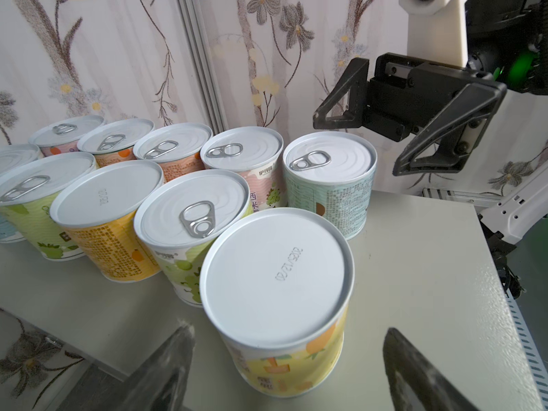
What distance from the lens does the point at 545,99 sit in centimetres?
52.9

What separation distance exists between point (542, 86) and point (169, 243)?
1.170ft

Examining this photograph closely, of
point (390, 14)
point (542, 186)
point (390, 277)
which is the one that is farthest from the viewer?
point (390, 14)

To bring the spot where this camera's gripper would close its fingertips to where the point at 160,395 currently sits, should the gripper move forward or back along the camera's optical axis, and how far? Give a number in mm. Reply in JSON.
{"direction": "back", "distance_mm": 18}

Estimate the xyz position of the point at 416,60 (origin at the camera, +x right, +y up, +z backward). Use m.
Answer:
(0.128, 0.121, -0.196)

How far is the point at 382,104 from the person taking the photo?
22.9 centimetres

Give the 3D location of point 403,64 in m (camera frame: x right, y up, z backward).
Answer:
(0.120, 0.121, -0.203)

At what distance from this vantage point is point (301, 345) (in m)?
0.090

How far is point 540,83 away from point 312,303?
310 mm

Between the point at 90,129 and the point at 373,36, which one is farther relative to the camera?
the point at 373,36

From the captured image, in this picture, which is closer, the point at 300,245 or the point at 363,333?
the point at 300,245

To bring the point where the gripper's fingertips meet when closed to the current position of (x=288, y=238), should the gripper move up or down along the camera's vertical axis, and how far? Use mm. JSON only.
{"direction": "up", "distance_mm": 33}

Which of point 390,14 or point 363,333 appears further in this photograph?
point 390,14

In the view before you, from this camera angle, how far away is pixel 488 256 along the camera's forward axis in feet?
0.550

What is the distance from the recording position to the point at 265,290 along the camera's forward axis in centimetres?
10.5

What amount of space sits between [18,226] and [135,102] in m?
0.476

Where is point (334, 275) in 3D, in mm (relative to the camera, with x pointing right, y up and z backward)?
(29, -31, -106)

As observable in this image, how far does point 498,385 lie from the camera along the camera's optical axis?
113mm

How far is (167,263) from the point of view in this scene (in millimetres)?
141

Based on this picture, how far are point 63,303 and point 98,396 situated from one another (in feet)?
1.333

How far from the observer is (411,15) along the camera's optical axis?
0.179 metres

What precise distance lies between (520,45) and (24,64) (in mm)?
666

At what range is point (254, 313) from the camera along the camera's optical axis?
98 mm

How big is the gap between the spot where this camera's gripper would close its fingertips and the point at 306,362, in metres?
0.019

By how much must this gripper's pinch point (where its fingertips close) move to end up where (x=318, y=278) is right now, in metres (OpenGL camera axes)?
(0.016, 0.018, -0.011)

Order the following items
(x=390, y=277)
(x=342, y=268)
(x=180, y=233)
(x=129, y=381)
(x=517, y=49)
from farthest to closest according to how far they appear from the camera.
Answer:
(x=517, y=49) → (x=390, y=277) → (x=180, y=233) → (x=342, y=268) → (x=129, y=381)

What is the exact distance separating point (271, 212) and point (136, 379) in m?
0.091
